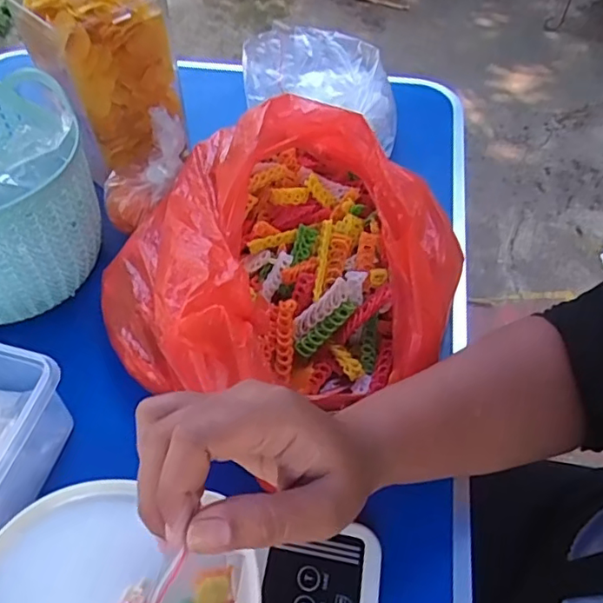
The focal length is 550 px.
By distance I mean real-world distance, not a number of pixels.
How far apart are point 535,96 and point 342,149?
147.5cm

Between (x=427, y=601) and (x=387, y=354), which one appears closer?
(x=427, y=601)

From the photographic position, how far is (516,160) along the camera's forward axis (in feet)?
5.065

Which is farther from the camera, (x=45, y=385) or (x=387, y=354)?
(x=387, y=354)

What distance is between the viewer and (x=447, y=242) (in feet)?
1.454

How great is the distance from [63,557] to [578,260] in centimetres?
131.0

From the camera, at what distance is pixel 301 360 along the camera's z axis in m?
0.416

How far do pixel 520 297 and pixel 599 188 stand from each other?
44.8 cm

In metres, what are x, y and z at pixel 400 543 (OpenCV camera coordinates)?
(0.060, 0.147, 0.334)

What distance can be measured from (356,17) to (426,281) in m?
2.071

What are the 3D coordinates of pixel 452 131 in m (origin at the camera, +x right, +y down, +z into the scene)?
(0.175, -0.198, 0.641)

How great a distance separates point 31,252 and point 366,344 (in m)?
0.256

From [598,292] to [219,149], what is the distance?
32.4 cm

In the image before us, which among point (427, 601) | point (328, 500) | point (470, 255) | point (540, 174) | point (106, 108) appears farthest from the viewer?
point (540, 174)

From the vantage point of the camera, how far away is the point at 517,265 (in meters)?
1.330

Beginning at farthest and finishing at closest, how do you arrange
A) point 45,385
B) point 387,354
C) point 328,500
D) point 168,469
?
point 387,354 > point 45,385 > point 328,500 > point 168,469

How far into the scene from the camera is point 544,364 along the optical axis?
358 mm

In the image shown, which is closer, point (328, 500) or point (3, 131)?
point (328, 500)

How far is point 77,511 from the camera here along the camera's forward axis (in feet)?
1.031

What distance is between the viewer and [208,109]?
73.9 centimetres

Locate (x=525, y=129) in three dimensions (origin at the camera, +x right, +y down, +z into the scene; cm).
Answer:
(64.7, -49.8, 159.1)

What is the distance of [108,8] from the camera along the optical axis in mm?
426

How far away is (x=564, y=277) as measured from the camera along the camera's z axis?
1.301 metres
